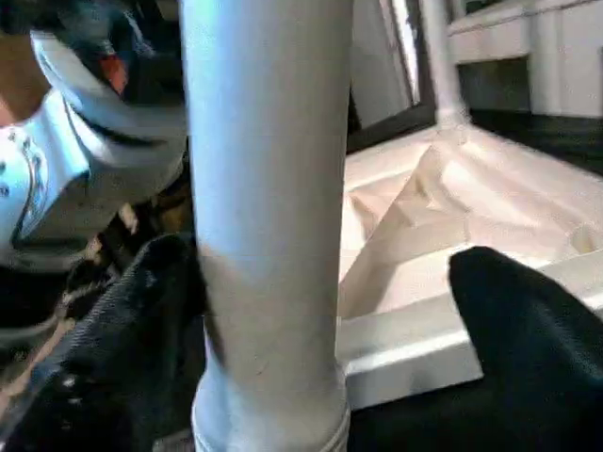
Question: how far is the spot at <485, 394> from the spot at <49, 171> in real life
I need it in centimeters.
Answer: Measured point to point, the spot at <49, 171> and the spot at <485, 394> are 29.0 cm apart.

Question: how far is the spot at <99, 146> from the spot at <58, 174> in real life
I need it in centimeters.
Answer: Measured point to point, the spot at <58, 174> and the spot at <99, 146> are 2.7 cm apart.

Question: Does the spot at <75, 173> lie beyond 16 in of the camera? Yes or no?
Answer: No

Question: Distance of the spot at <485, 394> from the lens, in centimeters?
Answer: The estimated depth of the spot at <485, 394> from the camera is 25.2 cm.

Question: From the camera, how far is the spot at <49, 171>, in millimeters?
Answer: Along the camera's viewing axis, the spot at <49, 171> is 166 mm out.

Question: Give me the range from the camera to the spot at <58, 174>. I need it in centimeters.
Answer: The depth of the spot at <58, 174> is 16.4 cm.

